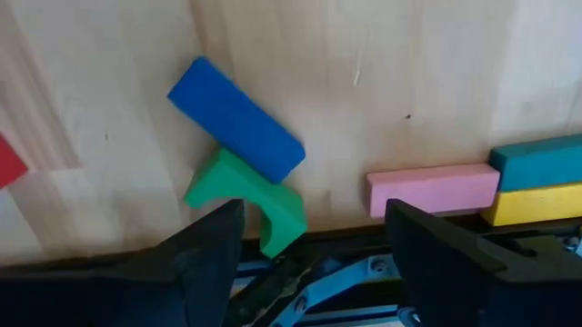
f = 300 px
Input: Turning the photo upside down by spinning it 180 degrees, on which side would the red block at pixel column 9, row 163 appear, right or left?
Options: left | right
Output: right
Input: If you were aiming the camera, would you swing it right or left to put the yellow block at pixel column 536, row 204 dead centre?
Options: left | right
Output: right
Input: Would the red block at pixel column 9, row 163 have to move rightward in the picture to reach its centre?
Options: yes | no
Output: yes
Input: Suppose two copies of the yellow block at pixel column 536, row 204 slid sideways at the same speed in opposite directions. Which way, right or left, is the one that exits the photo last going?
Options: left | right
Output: left
